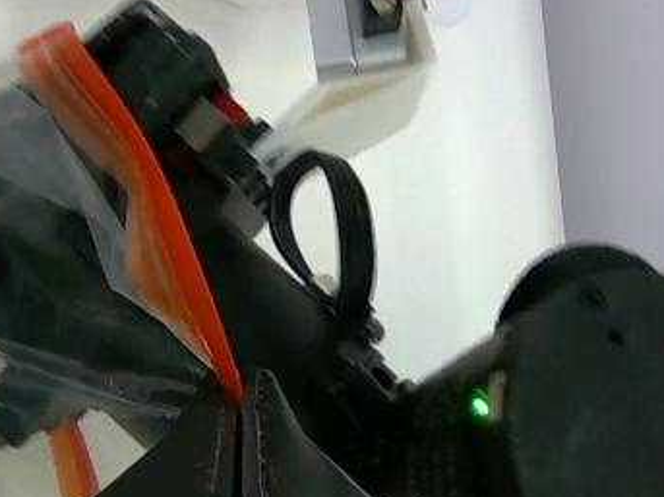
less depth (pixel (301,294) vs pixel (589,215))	Pixel (301,294).
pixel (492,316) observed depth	0.583 m.
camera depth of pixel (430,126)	0.538 m.
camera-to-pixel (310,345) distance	0.164 m.
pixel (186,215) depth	0.154 m.
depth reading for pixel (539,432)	0.100 m.
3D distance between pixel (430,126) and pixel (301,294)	0.386 m.
